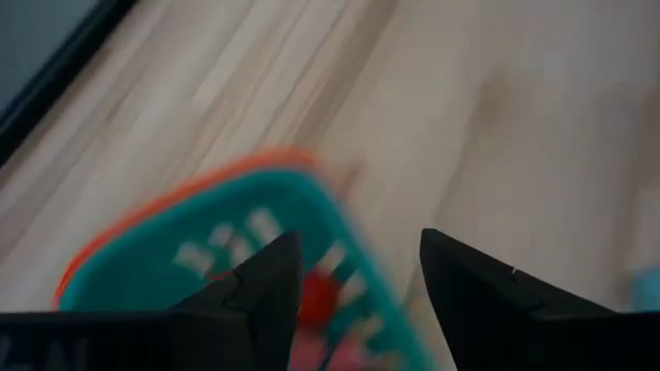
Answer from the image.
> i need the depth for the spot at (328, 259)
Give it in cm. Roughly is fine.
26 cm
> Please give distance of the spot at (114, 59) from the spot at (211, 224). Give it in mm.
249 mm
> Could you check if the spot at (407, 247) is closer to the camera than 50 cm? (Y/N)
Y
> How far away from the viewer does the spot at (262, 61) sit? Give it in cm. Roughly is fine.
33 cm
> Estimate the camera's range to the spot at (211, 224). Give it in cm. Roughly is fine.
22 cm
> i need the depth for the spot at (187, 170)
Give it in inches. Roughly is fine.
12 in
